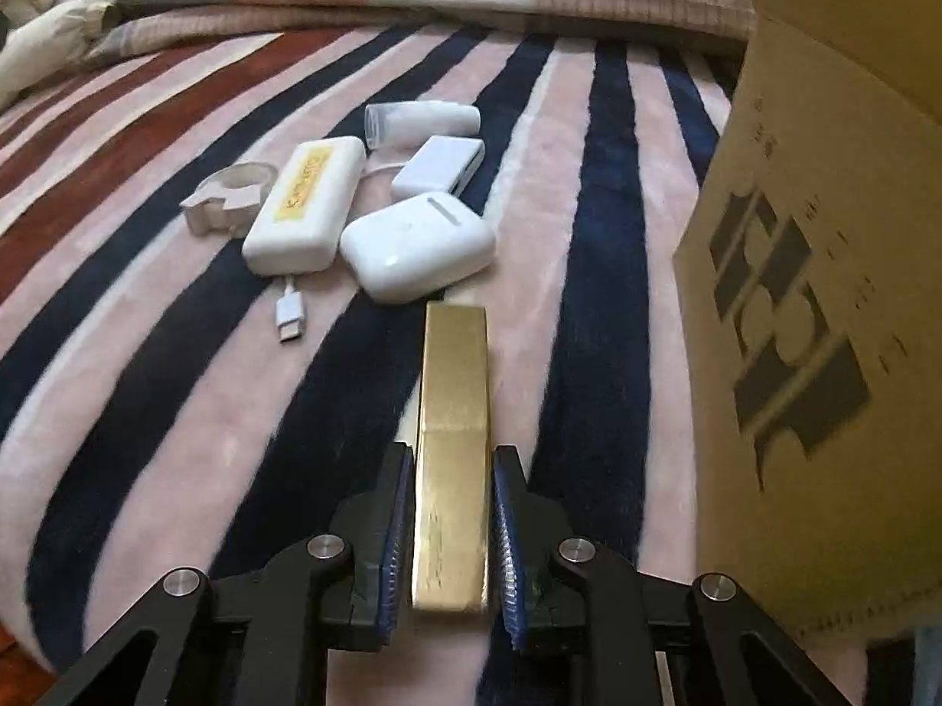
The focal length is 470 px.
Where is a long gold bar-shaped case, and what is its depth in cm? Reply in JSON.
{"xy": [454, 400], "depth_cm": 12.4}
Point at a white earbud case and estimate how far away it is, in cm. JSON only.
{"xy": [418, 246], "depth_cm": 15.7}
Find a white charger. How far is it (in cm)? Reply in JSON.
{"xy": [438, 166], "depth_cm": 20.2}
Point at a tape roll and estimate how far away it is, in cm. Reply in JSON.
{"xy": [230, 193], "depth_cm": 17.9}
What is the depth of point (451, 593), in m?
0.10
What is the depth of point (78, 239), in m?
0.18
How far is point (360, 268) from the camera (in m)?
0.16
